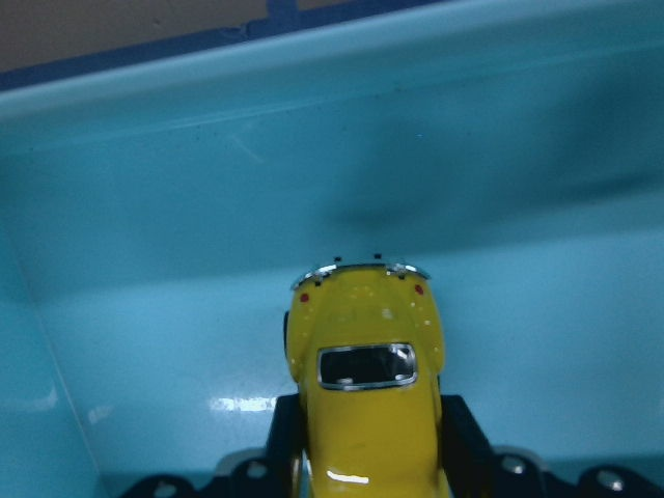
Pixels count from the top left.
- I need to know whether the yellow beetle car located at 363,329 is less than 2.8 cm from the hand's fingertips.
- nope
